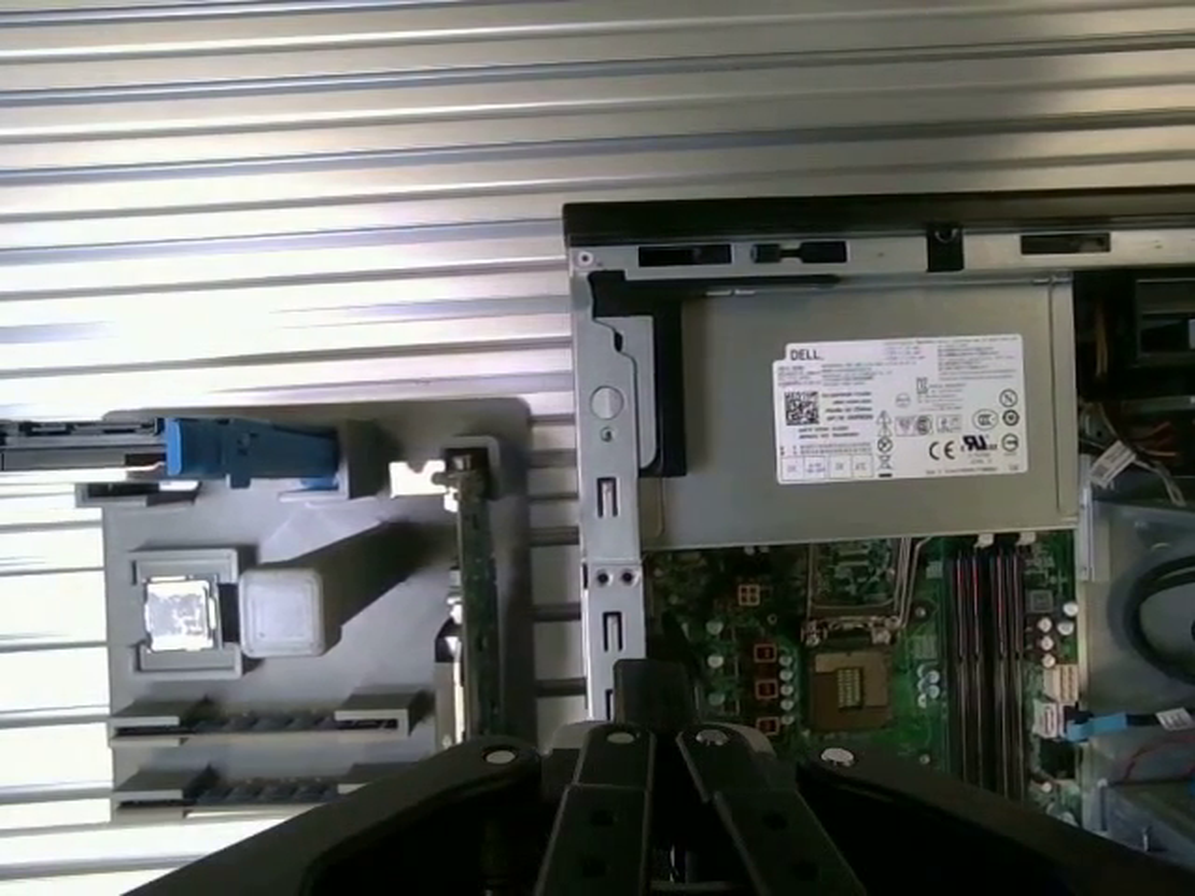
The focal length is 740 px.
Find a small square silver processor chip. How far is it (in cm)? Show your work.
Position in the image: (180, 605)
Edges: (144, 615), (217, 615)
Size in pixels = 217 - 144 = 73 px
True size ≈ 3.6 cm
Depth = focal length · true size / size in pixels = 740 · 3.6 / 73 = 36.5 cm
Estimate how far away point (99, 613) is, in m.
0.376
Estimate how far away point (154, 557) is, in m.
0.362
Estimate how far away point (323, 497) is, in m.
0.338
